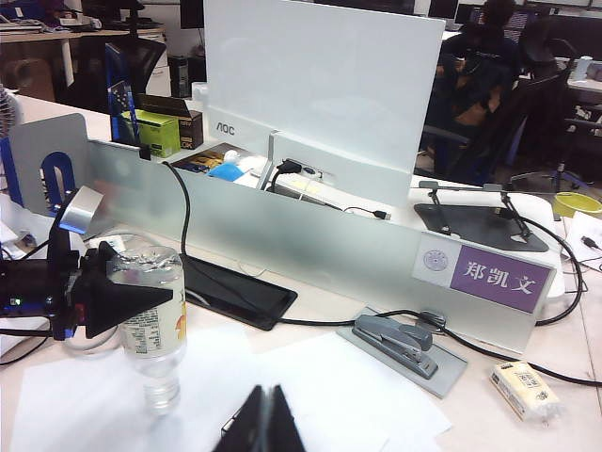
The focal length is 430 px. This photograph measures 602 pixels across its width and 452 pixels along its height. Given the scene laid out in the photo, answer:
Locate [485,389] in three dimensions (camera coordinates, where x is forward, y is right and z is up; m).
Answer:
(0.605, 0.252, -0.231)

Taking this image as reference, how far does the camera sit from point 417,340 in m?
0.606

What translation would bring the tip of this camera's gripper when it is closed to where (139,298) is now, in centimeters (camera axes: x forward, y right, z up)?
(31.1, -14.9, -3.3)

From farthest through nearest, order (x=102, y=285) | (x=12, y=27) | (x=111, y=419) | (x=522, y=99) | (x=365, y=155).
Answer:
(x=12, y=27) → (x=522, y=99) → (x=365, y=155) → (x=111, y=419) → (x=102, y=285)

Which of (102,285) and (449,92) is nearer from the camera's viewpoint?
(102,285)

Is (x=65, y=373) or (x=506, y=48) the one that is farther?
(x=506, y=48)

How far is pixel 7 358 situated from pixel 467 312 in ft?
2.201

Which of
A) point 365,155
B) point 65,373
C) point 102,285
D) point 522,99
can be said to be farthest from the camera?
point 522,99

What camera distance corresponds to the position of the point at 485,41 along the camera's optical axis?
286.2 cm

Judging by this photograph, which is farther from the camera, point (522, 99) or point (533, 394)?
point (522, 99)

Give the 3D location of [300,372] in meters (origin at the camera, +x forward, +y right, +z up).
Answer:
(0.606, -0.008, -0.209)

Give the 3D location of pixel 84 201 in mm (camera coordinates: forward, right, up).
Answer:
(393, -203, 22)

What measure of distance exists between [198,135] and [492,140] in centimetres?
96.8

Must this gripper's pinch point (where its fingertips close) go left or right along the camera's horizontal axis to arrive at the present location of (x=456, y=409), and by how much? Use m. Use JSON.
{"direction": "right", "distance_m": 0.209}

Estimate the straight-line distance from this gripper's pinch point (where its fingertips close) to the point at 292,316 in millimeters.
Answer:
625

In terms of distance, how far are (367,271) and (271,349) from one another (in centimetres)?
20.9

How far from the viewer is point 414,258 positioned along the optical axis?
2.213 feet

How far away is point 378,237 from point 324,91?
0.976ft

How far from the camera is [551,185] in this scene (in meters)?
3.274

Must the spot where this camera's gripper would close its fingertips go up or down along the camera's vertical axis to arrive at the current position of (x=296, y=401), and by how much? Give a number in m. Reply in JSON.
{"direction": "down", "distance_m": 0.195}

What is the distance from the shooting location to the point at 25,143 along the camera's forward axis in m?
0.752

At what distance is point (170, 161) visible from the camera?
1072 mm

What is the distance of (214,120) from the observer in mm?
1018

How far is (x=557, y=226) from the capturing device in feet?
3.523

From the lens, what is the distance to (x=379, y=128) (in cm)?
75.5

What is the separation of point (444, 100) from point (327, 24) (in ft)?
7.902

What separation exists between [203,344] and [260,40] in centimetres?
58.0
